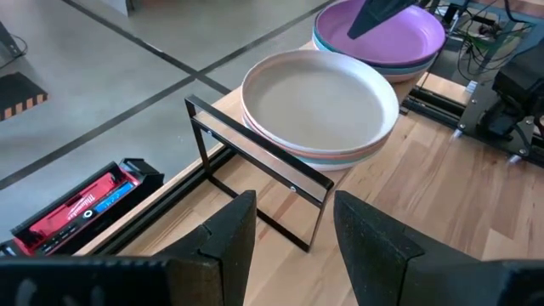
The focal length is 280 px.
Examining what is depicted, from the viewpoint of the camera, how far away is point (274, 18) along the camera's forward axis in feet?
9.656

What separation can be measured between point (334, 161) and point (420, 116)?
42.9 centimetres

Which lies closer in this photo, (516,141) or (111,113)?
(516,141)

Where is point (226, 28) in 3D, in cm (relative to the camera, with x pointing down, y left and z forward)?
(-127.2, 47.5, 274.7)

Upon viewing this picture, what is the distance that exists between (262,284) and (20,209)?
1611mm

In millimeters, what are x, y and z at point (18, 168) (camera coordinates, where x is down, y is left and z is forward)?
(75, 1439, 1533)

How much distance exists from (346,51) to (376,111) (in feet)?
0.471

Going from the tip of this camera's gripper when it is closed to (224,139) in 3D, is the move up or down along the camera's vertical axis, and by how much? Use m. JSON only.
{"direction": "up", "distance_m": 0.038}

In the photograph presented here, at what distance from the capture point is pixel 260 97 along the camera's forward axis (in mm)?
340

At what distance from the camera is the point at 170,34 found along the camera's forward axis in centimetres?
262.1

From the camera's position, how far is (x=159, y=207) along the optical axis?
41.4 cm

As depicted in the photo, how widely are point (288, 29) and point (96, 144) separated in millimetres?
2072

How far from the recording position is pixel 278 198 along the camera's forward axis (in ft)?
1.479

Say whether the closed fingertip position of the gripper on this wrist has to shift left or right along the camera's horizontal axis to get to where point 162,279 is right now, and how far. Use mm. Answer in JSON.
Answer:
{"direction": "left", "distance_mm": 24}

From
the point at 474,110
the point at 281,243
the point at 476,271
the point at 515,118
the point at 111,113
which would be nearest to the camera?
the point at 476,271

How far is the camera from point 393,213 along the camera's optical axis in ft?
1.447

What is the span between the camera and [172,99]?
1.988 meters

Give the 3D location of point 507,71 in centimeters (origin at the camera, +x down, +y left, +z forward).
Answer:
(-14.7, -41.0, 47.8)

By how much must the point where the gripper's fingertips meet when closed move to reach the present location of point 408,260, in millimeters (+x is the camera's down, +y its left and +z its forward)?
(4, -19, -51)

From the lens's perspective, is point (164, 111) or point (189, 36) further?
point (189, 36)

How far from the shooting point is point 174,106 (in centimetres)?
193.1

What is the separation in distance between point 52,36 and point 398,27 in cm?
317.9

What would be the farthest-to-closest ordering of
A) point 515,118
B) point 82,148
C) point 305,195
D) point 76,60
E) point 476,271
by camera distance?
point 76,60
point 82,148
point 515,118
point 305,195
point 476,271

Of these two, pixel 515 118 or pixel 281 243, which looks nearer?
pixel 281 243

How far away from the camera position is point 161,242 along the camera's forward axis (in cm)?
39.3

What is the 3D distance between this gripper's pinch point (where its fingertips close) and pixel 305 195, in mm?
182

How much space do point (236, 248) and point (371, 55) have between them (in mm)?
426
